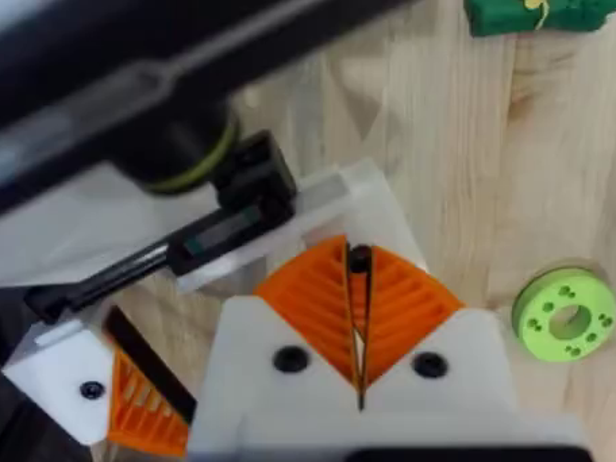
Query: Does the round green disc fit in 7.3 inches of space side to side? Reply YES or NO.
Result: YES
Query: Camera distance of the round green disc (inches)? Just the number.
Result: 17.4
